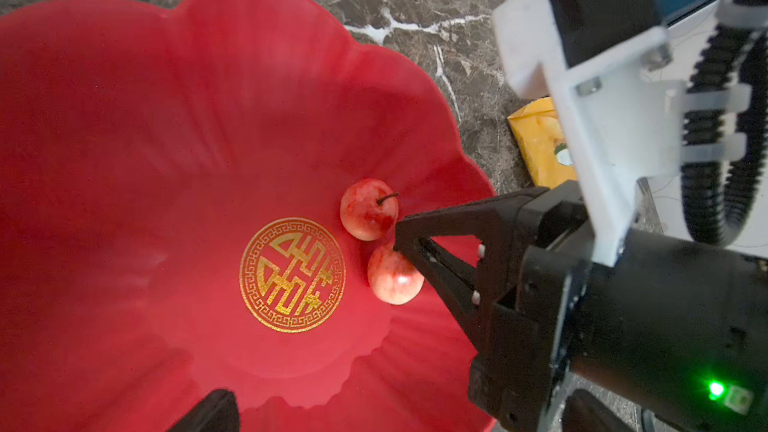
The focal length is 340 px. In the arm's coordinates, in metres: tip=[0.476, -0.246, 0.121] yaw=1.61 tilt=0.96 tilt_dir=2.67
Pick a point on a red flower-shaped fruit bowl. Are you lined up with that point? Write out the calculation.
Red flower-shaped fruit bowl: at (81, 152)
Spot straight below the gripper: (287, 376)
Offset right in the image ≈ -0.094 m
Offset up in the image ≈ 0.081 m
Image right, in the arm's axes = (cos(yaw), sin(yaw)) = (cos(1.61), sin(1.61)) = (-0.039, 0.999)
Image up, in the arm's axes = (-sin(yaw), cos(yaw)) = (-0.999, -0.039)
Move = offset right × image right + offset up × image up = -0.094 × (-0.039, 0.999) + 0.081 × (-0.999, -0.039) = (-0.077, -0.097) m
New position = tip + move = (0.476, -0.246) + (-0.077, -0.097) = (0.399, -0.343) m
Distance to move = √((-0.077)² + (-0.097)²) = 0.124 m
Lined up (within 0.02 m)? 0.124 ≥ 0.02, so no
